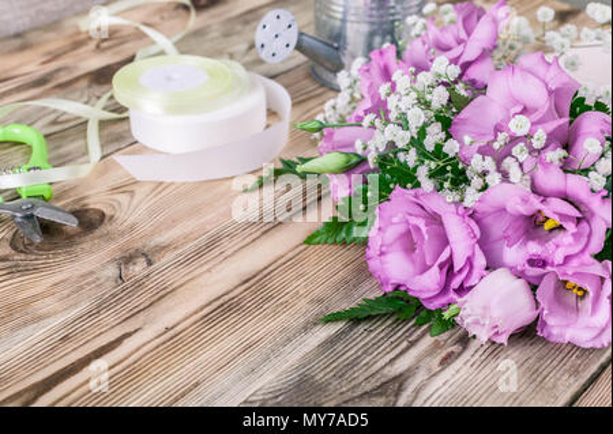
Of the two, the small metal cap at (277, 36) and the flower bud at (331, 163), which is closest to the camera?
The flower bud
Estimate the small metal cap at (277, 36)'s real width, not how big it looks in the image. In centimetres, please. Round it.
Approx. 4 cm
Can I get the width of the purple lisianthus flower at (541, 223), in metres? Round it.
Approx. 0.07 m
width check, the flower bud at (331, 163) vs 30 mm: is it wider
No
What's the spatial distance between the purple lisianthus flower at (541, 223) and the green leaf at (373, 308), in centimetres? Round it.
Approx. 10 cm
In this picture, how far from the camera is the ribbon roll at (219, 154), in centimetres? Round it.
Approx. 74 cm
